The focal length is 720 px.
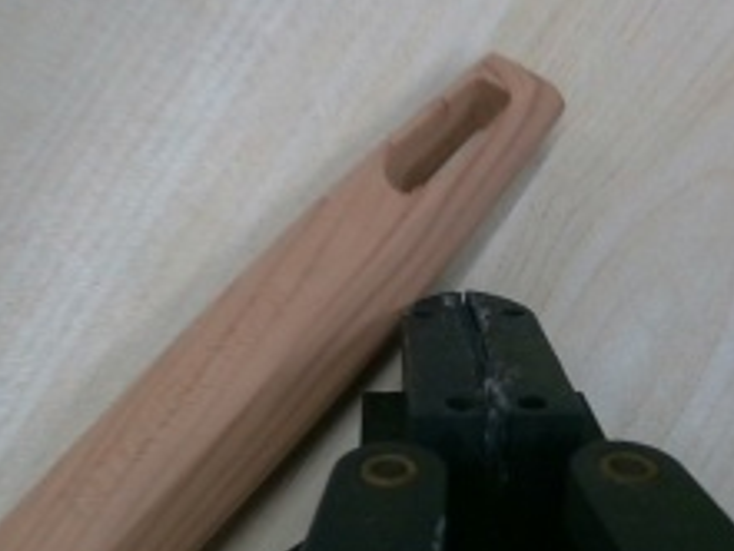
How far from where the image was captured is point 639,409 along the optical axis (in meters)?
0.120

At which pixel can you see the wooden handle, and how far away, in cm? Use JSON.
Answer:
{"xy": [250, 386], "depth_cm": 10.7}

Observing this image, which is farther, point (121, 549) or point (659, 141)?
point (659, 141)

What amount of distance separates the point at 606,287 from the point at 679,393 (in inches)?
0.89

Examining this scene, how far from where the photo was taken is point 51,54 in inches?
4.53

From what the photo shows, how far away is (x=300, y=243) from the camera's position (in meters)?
0.113

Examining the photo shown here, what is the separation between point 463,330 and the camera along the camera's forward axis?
0.090 meters

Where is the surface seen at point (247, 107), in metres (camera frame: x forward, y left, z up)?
(0.117, 0.019, 0.027)

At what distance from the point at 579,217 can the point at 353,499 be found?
2.89 inches

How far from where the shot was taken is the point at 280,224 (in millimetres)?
117

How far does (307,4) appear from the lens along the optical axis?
0.388 ft

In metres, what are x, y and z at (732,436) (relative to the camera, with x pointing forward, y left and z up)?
(0.121, -0.064, -0.028)

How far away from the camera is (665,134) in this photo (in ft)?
0.400

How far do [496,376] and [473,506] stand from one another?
0.57 inches

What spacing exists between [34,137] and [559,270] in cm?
8.6

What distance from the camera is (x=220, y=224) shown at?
0.116 m
